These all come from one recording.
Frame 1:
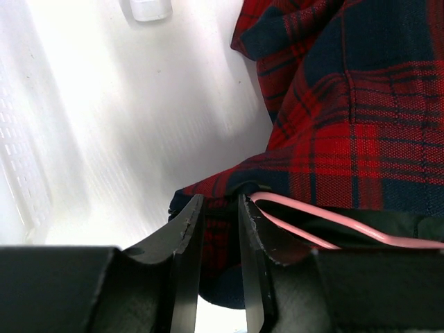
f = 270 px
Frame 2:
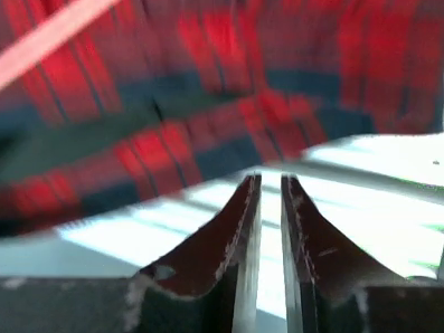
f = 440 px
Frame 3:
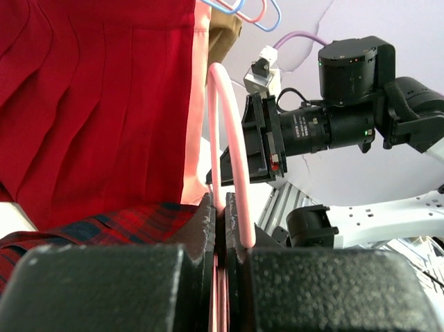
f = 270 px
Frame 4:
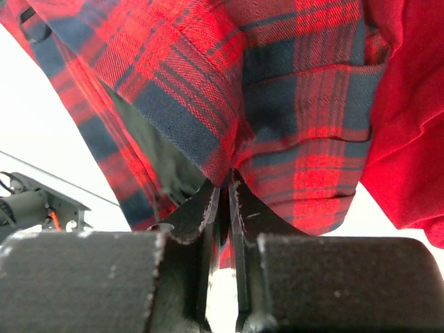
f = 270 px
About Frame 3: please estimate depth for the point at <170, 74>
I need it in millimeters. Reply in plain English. Measured from the camera, the point at <170, 74> is 350 mm away.
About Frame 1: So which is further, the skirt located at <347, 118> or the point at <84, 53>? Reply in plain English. Of the pair the skirt located at <347, 118> and the point at <84, 53>, the one farther out is the point at <84, 53>.
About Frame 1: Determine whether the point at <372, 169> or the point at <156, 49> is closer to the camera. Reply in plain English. Weighing the point at <372, 169> against the point at <156, 49> for camera distance, the nearer is the point at <372, 169>.
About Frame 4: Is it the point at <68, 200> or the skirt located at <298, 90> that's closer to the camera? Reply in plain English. Weighing the point at <68, 200> against the skirt located at <298, 90> for camera distance, the nearer is the skirt located at <298, 90>.
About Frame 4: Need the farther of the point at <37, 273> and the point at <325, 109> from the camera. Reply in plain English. Comparing the point at <37, 273> with the point at <325, 109>, the object at greater depth is the point at <325, 109>.
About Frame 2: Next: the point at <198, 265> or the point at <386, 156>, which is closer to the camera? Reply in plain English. Depth-wise, of the point at <198, 265> and the point at <386, 156>, the nearer is the point at <198, 265>.
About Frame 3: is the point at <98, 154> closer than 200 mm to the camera No
